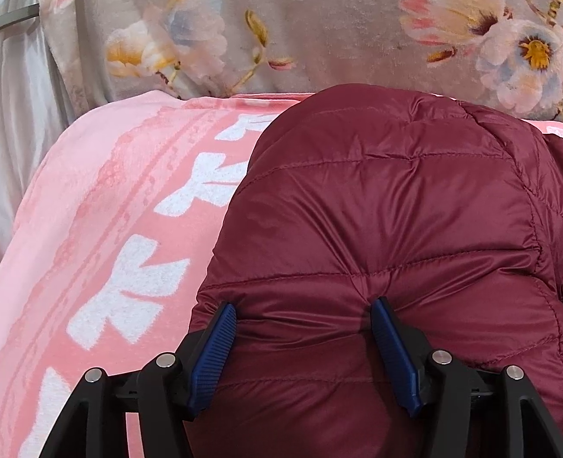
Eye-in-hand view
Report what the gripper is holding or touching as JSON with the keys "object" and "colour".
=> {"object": "puffy quilted fabric item", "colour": "maroon"}
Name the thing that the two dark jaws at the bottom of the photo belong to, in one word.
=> Gripper
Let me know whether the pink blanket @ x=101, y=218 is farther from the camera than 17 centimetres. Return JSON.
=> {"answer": true}
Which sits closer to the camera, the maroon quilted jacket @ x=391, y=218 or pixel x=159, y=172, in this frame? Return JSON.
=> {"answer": "maroon quilted jacket @ x=391, y=218"}
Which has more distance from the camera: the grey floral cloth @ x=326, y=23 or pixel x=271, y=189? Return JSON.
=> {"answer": "grey floral cloth @ x=326, y=23"}
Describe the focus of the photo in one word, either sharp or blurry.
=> Sharp
